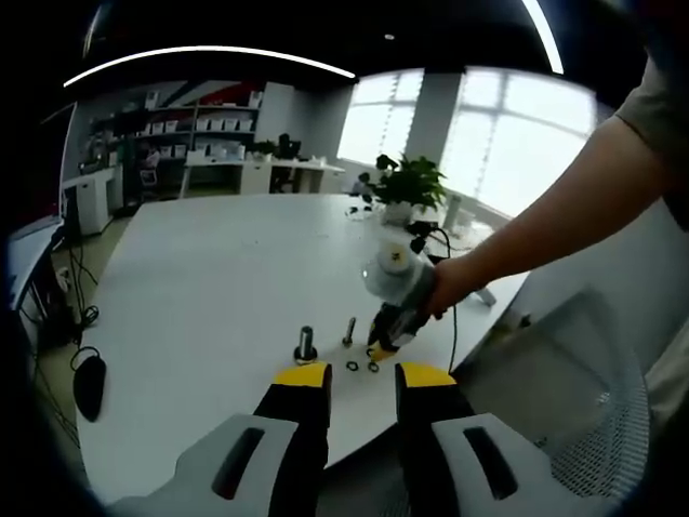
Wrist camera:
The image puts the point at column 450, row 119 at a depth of 97 in.
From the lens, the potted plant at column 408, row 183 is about 40 in away.
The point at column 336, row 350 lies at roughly 14 in from the camera.
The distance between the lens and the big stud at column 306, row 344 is 12 in.
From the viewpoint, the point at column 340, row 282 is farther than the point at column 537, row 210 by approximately 14 in.
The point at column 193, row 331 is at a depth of 12 in.
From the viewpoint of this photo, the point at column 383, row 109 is 139 in away.
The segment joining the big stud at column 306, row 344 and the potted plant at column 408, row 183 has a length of 37 in.
